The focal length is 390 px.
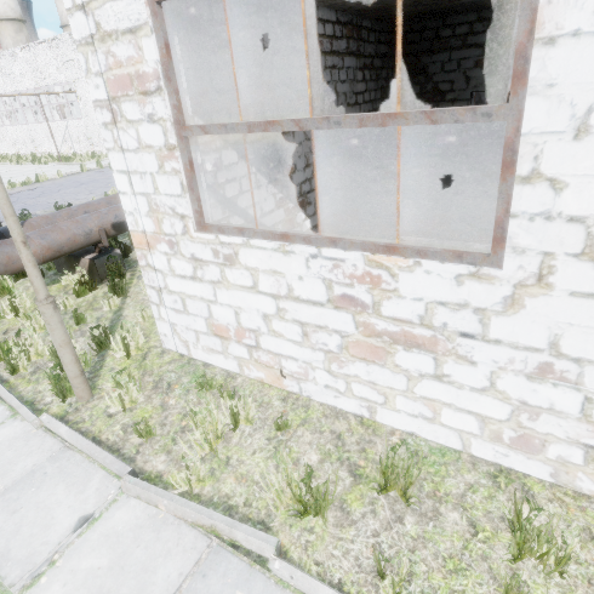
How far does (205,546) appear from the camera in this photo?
3070 millimetres

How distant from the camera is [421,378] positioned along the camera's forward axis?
342 cm

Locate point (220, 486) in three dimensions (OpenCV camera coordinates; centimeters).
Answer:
(-67, 163, 349)

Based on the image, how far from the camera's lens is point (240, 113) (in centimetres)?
545

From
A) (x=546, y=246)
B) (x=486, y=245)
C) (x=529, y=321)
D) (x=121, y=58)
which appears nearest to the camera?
(x=546, y=246)

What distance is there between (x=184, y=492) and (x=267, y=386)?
1409mm

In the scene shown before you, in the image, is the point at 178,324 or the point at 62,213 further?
the point at 62,213

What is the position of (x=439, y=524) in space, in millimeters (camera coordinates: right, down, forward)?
(1066, 1687, 3039)

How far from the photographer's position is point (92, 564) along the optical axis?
3.03 m

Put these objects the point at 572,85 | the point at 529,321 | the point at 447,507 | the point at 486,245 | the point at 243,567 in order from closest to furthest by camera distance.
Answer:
the point at 572,85 → the point at 529,321 → the point at 243,567 → the point at 447,507 → the point at 486,245

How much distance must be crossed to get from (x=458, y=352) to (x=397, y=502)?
1293mm

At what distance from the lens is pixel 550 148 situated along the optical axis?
7.15 ft

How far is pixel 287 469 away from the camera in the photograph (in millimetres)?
3330

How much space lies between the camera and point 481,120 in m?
2.31

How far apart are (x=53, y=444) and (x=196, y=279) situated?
220cm

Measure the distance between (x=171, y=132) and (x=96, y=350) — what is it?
333cm

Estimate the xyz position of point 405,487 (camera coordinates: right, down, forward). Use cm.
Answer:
(85, 148, 316)

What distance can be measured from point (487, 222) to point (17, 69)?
120 ft

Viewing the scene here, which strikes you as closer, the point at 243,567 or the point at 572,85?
the point at 572,85

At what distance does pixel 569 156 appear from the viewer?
2.16 metres

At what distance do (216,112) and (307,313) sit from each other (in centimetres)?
317

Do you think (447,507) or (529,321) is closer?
(529,321)

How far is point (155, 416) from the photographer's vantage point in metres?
4.30
